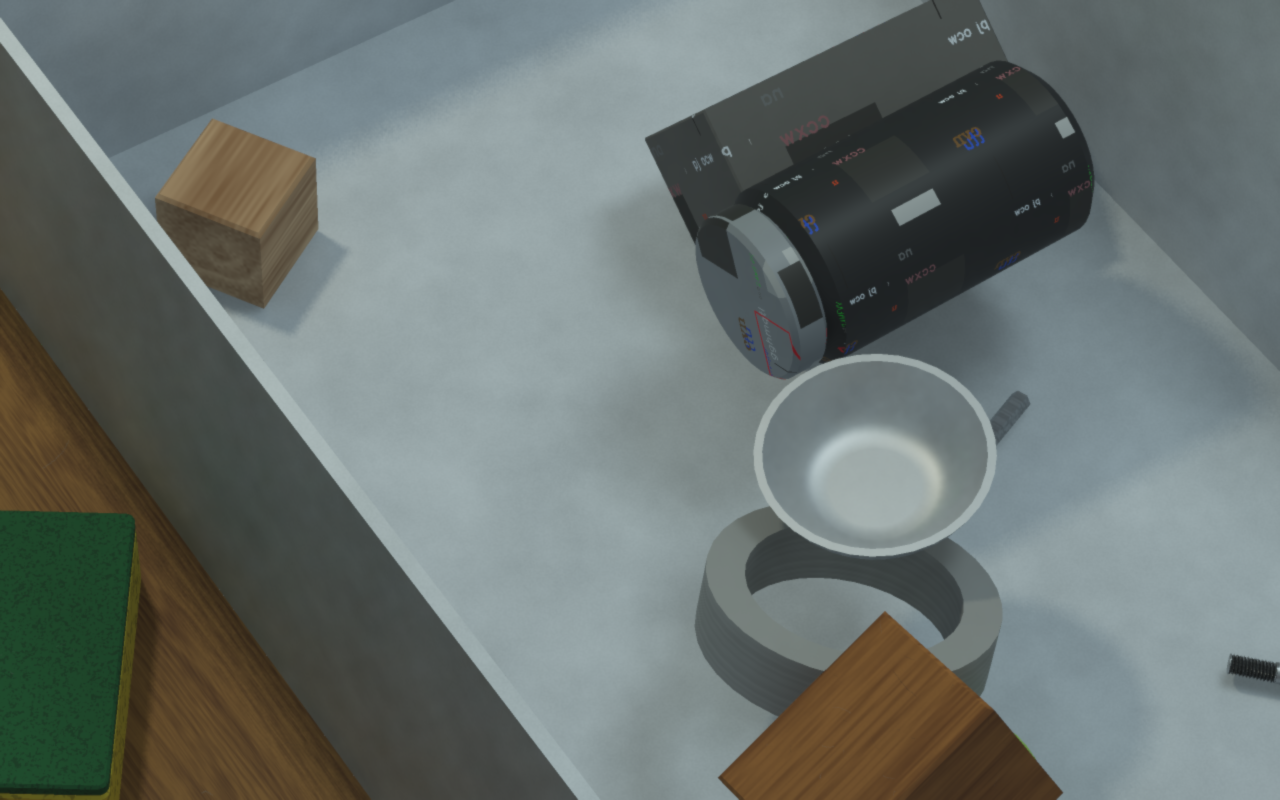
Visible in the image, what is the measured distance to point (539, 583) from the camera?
4.293 ft

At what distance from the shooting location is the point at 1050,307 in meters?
1.398

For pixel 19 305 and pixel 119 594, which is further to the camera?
pixel 19 305

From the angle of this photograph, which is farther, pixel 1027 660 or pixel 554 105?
pixel 554 105

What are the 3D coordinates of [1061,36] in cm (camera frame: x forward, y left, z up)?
(141.3, -16.6, 14.3)

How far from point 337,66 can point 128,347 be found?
0.233 meters

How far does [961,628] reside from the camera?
47.73 inches

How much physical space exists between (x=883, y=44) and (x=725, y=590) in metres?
0.257

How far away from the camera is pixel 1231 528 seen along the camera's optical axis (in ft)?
4.390

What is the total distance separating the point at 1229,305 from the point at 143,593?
0.434m

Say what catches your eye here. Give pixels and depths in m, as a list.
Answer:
- bolt [1254, 668]: 1.289 m
- cube [240, 210]: 1.350 m

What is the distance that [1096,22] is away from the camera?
138.6 cm

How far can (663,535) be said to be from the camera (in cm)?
132.4

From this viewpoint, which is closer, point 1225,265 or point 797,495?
point 797,495

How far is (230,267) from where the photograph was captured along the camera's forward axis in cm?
136.7

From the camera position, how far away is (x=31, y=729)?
122.0cm

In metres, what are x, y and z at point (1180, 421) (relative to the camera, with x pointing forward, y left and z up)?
(1.367, -0.206, -0.008)

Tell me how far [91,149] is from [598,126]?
0.294m
